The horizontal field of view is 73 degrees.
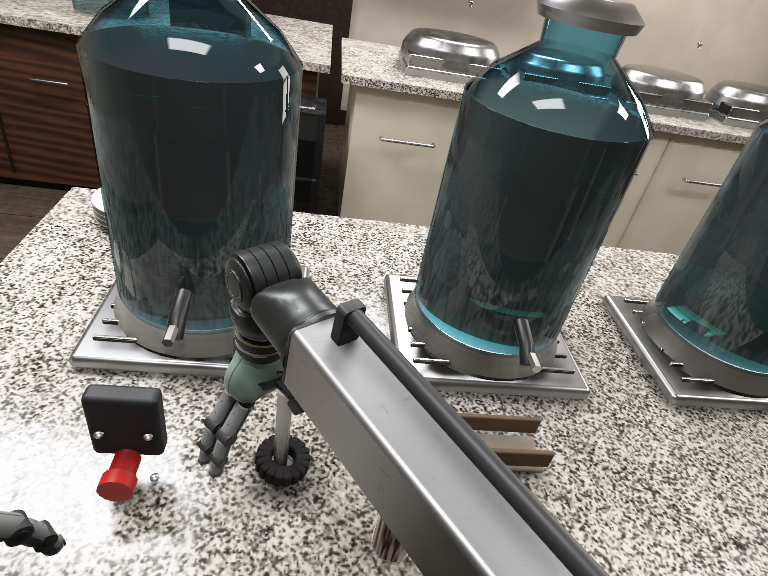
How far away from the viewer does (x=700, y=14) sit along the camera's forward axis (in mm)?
4248

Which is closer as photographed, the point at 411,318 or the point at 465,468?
the point at 465,468

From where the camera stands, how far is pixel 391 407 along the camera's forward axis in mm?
382

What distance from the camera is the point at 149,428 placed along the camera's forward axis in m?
0.662

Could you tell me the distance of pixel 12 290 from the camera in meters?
0.983

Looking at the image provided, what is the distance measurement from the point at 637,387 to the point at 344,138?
2682 millimetres

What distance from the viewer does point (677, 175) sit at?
9.857ft

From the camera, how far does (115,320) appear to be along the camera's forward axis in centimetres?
90.1

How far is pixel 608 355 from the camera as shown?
1123mm

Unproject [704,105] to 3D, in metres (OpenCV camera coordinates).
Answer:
(1.792, -1.021, 2.891)

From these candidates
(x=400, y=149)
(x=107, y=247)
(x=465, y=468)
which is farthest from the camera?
(x=400, y=149)

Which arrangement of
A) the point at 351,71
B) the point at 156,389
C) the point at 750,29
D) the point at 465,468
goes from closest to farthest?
the point at 465,468 → the point at 156,389 → the point at 351,71 → the point at 750,29

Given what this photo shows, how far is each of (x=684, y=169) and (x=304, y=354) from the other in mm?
3225

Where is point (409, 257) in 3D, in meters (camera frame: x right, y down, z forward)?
(0.065, -0.078, 1.315)

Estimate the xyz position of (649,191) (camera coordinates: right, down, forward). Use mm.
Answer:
(1569, -570, 3054)

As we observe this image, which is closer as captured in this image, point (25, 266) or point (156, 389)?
point (156, 389)

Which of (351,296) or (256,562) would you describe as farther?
(351,296)

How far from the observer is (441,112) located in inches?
105.94

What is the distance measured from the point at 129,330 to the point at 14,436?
220 millimetres

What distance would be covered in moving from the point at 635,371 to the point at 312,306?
89.2 centimetres

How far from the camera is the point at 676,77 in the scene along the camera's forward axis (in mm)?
2841

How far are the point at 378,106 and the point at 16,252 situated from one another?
76.30 inches

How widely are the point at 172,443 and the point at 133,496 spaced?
3.63 inches
